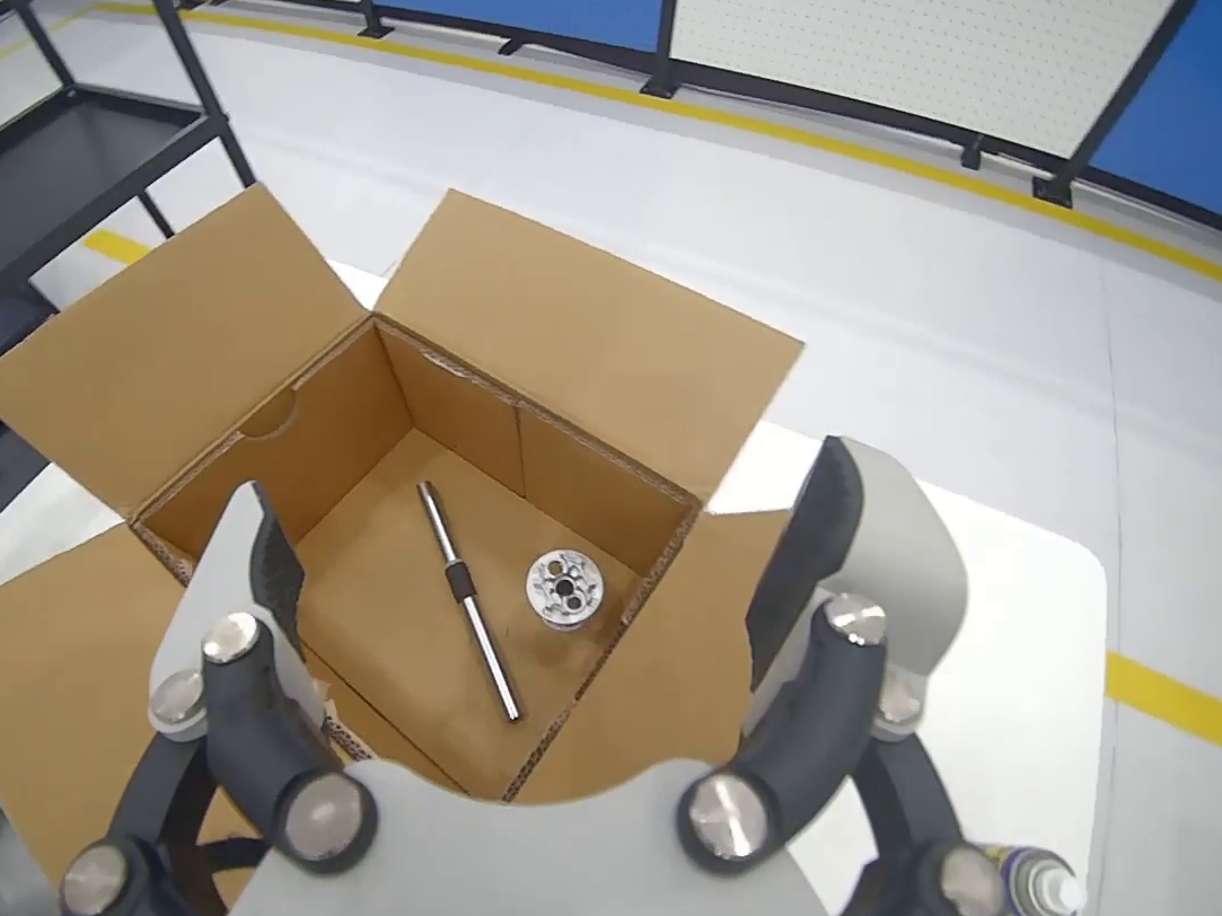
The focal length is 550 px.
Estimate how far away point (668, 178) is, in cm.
189.0
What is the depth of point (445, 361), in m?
0.418
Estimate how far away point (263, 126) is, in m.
2.102
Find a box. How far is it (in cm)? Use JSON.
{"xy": [550, 301], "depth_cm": 39.4}
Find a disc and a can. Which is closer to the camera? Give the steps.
Disc: pixel (560, 593), depth ≈ 41.1 cm
Can: pixel (1033, 886), depth ≈ 28.2 cm
Compare the depths: 28.2 < 41.1
Answer: can
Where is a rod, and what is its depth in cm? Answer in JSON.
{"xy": [467, 604], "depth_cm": 45.2}
